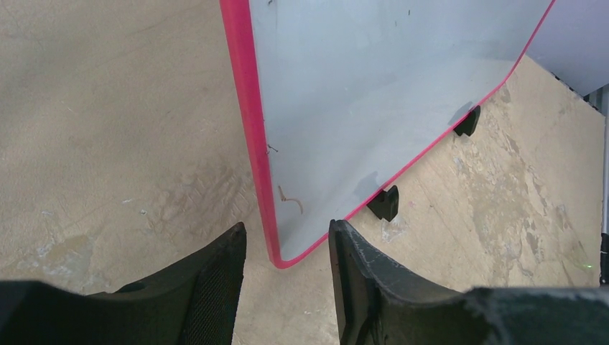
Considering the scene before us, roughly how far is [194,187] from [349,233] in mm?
145

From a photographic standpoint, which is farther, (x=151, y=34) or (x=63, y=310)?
(x=151, y=34)

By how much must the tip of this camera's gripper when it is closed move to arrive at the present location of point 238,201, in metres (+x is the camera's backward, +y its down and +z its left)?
(-0.086, -0.004, 0.046)

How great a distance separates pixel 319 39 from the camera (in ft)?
0.335

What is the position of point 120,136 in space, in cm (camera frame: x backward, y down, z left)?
(-22.2, -2.8, 13.7)

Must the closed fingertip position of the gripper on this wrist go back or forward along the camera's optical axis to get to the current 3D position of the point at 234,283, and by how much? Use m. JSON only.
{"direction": "back", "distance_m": 0.031}

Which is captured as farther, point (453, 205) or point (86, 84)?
point (453, 205)

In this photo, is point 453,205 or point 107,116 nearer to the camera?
point 107,116

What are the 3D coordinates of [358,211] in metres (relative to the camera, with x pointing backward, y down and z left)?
(-0.266, 0.031, -0.042)

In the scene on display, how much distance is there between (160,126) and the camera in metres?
0.234

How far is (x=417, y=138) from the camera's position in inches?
9.56

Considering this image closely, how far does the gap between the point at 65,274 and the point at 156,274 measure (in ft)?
0.486

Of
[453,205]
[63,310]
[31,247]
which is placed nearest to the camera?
[63,310]

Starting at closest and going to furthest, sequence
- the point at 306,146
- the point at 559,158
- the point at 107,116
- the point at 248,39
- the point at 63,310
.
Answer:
the point at 63,310
the point at 248,39
the point at 306,146
the point at 107,116
the point at 559,158

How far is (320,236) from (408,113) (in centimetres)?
10.0

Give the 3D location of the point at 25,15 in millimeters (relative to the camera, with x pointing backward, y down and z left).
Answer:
(-230, -119, 213)

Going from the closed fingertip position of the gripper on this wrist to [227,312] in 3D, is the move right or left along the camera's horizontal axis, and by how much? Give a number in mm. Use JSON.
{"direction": "left", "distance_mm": 21}

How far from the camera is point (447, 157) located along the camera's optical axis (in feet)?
1.052

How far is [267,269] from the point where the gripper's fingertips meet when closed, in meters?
0.091

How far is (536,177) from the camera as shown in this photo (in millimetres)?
358

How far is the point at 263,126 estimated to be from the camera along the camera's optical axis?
0.353 feet

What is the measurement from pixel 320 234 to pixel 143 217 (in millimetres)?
121

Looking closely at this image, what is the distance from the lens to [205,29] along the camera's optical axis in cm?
27.7

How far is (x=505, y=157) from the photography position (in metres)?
0.351

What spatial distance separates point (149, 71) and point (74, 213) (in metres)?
0.121

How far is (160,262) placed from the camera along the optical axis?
204 mm

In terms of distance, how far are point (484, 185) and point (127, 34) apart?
366mm
